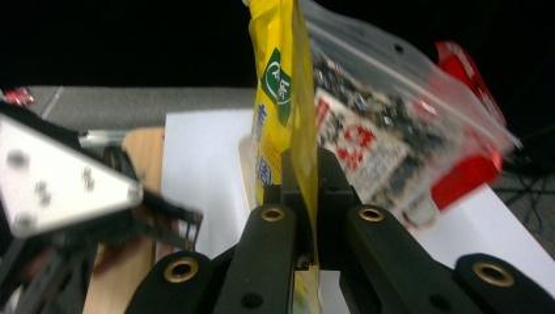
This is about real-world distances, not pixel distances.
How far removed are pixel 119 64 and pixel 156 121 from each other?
30.0 centimetres

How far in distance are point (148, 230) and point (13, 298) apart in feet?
0.262

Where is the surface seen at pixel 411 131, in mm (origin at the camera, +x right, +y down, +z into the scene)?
(113, -21, 237)

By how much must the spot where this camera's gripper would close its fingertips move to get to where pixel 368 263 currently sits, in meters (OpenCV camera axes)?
(0.011, 0.016, -0.052)

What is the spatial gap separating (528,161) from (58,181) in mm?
1775

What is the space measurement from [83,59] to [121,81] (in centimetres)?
17.6

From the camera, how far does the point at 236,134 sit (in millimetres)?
481

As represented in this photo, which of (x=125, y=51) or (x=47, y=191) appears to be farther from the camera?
(x=125, y=51)

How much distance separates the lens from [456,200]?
0.825 feet

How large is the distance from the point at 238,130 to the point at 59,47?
1190 mm

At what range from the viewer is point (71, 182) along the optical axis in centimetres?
15.9

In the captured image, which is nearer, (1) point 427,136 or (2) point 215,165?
(1) point 427,136

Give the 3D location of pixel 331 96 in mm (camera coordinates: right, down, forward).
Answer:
(50, -55, 261)

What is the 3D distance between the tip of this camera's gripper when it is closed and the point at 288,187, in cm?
3.3

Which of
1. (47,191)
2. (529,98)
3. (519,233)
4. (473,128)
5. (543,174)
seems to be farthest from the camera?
(543,174)

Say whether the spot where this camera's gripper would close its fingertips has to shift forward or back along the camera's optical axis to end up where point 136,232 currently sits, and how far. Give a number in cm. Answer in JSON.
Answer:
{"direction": "forward", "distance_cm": 9.3}

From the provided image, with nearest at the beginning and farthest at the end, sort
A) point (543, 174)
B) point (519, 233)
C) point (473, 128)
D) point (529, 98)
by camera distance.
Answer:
1. point (473, 128)
2. point (519, 233)
3. point (529, 98)
4. point (543, 174)

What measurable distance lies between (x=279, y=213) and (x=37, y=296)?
0.613 ft

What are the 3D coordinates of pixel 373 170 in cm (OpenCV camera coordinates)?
(9.2, 1.4, 27.0)

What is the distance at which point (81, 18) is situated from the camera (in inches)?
44.39

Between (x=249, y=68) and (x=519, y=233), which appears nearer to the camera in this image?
(x=519, y=233)

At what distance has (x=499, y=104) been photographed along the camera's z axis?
4.118 ft

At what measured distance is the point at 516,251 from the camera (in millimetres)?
374

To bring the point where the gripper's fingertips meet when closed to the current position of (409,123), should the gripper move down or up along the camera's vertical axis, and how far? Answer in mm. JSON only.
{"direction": "up", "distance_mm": 34}

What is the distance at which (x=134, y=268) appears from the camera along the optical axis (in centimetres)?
33.5

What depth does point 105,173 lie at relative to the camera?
16.3cm

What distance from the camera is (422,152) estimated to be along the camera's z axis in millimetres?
242
